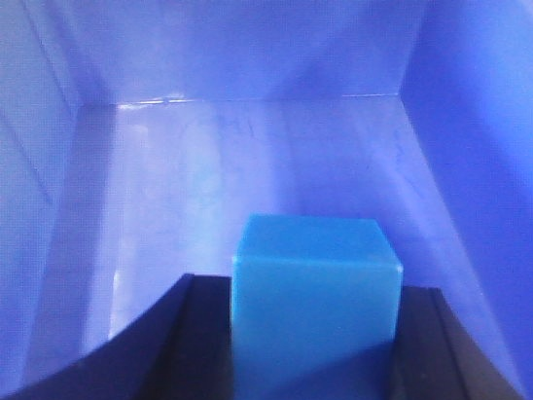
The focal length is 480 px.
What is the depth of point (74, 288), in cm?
34.3
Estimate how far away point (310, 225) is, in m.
0.115
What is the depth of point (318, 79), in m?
0.465
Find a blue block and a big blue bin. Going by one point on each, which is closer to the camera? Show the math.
Blue block: at (316, 286), depth ≈ 9.4 cm
Big blue bin: at (457, 122), depth ≈ 36.9 cm
Compare the depths: 9.4 < 36.9
Closer: blue block
